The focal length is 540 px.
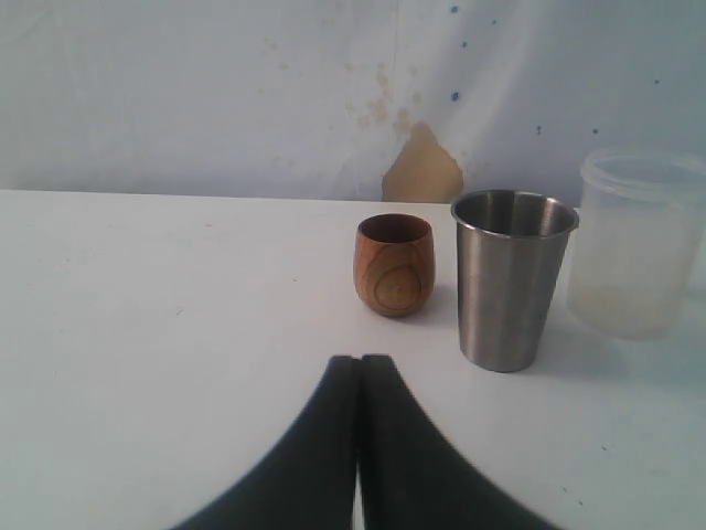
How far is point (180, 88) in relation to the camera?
2.468 ft

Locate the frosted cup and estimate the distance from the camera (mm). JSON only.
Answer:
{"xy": [639, 248], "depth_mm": 429}

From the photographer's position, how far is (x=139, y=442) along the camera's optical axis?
365mm

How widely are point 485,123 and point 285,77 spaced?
0.275 metres

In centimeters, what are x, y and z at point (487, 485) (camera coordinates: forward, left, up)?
(6.9, -1.7, -3.1)

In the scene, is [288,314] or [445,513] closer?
[445,513]

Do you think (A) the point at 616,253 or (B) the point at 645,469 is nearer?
(B) the point at 645,469

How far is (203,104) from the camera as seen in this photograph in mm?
758

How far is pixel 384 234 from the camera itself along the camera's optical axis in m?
0.505

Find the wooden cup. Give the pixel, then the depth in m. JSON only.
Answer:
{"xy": [394, 265], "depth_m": 0.460}

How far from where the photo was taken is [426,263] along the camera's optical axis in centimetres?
47.1

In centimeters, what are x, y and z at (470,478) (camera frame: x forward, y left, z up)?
(7.2, -1.6, -3.1)

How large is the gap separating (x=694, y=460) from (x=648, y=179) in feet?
0.731

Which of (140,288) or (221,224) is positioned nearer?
(140,288)

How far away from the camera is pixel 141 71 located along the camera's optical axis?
2.455ft

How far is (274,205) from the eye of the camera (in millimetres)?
758

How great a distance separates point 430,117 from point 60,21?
0.511m

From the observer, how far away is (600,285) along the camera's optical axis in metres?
0.461

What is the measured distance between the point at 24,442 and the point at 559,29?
26.81 inches
